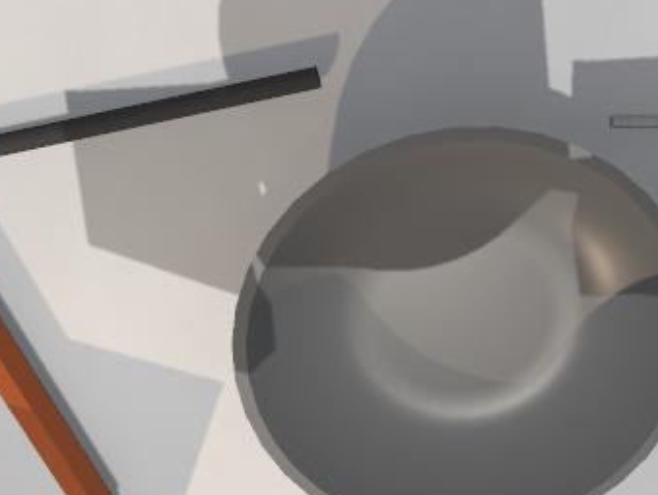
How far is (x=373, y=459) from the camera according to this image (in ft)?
0.650

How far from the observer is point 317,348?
0.192 m

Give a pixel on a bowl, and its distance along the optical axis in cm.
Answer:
(466,334), 19.3 cm

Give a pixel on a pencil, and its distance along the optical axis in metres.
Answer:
[20,387], 0.199 metres

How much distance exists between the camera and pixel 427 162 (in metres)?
0.165

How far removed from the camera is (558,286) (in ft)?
0.611

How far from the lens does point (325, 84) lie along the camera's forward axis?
0.175 m

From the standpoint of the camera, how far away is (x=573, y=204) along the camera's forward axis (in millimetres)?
171

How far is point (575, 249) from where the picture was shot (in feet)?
0.593
